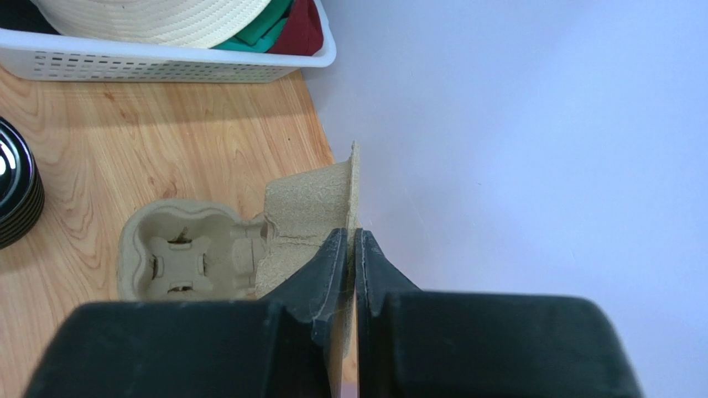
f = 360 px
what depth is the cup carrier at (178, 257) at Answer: About 0.339 meters.
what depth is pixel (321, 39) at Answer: About 0.432 meters.
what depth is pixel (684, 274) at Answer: About 0.281 meters.
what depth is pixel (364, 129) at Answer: About 0.484 meters.
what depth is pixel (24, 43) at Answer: About 0.239 meters.
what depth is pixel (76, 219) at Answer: About 0.315 meters.
